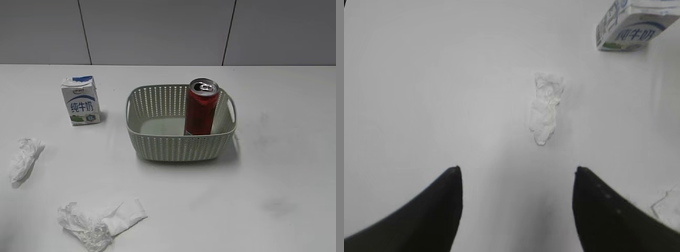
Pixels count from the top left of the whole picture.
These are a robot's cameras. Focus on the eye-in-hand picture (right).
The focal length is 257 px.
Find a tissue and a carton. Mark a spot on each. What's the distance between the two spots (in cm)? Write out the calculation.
Tissue: pixel (545, 108), depth ≈ 35.1 cm
Carton: pixel (632, 26), depth ≈ 31.4 cm
Difference across the image ≈ 13.9 cm
Depth difference = 35.1 - 31.4 = 3.7 cm
Distance = sqrt(difference across the image^2 + depth difference^2) = sqrt(13.9^2 + 3.7^2) = 14.4 cm
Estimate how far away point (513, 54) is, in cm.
37.9
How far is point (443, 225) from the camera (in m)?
0.094
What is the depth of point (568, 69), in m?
0.376
